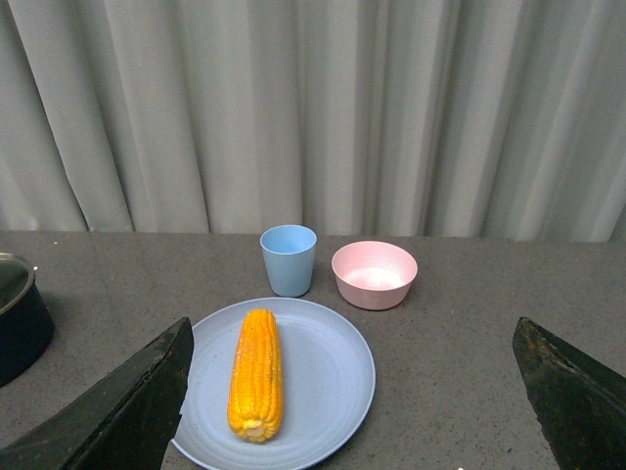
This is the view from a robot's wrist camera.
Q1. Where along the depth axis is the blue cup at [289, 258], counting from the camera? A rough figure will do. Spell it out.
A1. Fifty-one centimetres.

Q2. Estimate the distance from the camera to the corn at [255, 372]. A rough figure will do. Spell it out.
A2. Thirty-eight centimetres.

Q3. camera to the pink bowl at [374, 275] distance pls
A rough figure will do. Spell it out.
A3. Fifty-nine centimetres.

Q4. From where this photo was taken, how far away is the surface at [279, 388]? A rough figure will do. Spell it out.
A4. Thirty-eight centimetres.

